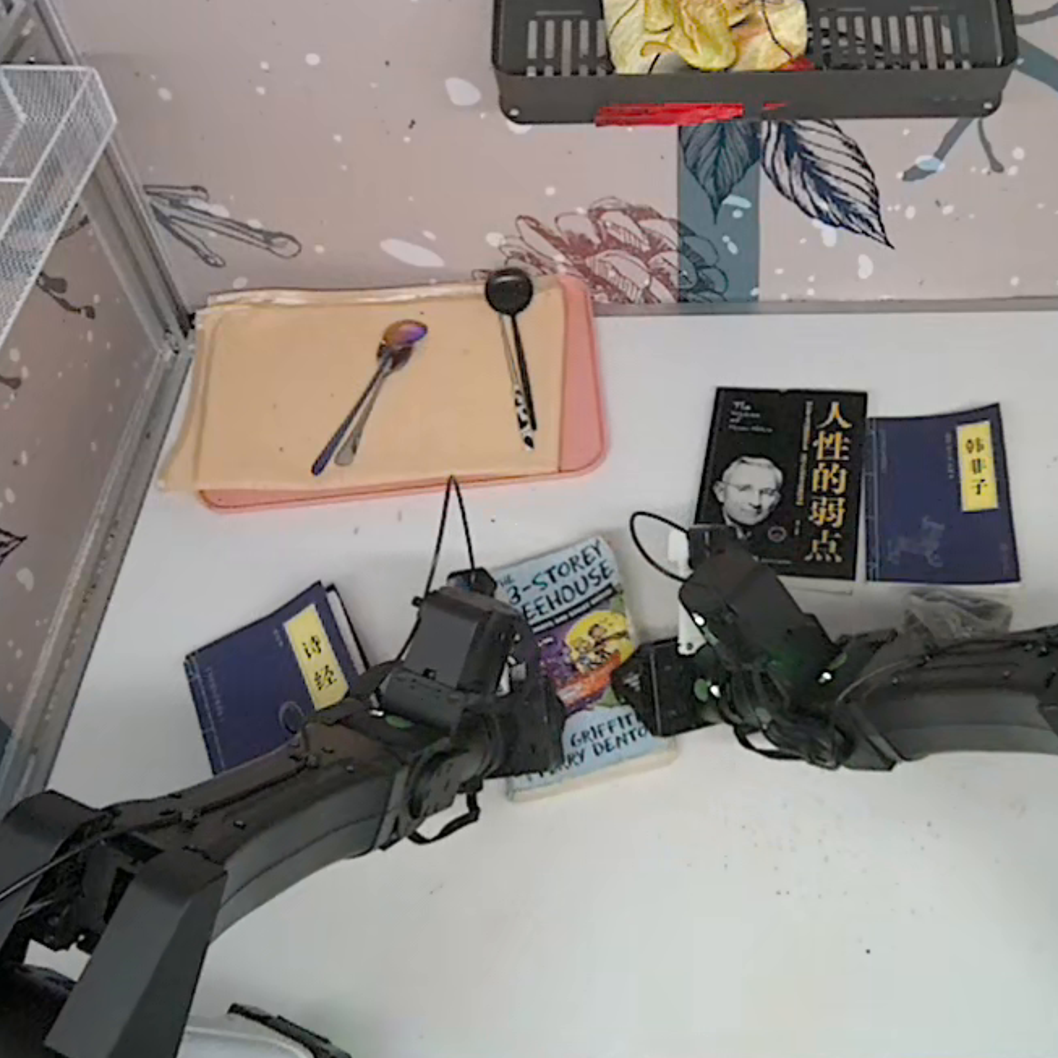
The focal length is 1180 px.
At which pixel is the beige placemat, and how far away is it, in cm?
(352, 384), 116.8 cm
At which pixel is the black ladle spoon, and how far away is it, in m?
(509, 292), 1.230 m
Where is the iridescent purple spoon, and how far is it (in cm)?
(399, 337), 120.5 cm
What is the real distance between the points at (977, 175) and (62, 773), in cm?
97.7
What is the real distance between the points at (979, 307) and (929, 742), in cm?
68.1
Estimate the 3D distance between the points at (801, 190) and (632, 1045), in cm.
78.4
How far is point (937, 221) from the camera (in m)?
1.225
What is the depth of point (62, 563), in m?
1.090
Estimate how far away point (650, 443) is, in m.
1.116
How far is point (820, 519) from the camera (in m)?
1.043
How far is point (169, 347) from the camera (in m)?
1.263
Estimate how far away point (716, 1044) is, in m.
0.801
